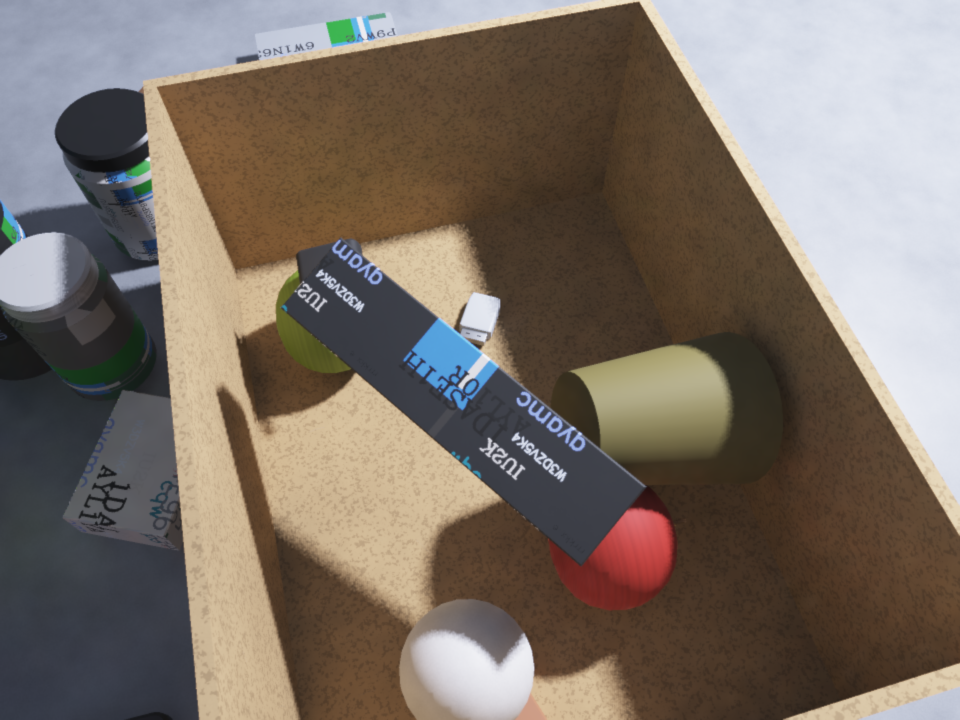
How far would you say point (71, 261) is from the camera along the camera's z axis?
0.455 metres

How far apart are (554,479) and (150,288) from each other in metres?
0.371

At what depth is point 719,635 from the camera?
453 mm

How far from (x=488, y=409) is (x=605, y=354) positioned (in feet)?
0.680

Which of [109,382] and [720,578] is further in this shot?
[109,382]

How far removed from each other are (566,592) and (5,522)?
346mm

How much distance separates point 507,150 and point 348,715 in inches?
14.70

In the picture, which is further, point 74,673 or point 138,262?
point 138,262

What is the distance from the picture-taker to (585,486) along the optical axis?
13.72 inches

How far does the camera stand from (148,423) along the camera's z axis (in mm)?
493

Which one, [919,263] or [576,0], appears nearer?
[919,263]

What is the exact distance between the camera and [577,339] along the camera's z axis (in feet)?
1.818

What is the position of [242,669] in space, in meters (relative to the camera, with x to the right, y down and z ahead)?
(-0.097, 0.127, 0.325)

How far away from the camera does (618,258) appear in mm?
590

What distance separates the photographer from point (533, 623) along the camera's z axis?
0.456 meters

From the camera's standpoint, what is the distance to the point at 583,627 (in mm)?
455

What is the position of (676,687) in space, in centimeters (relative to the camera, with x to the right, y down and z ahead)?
(10.9, 18.1, 43.9)

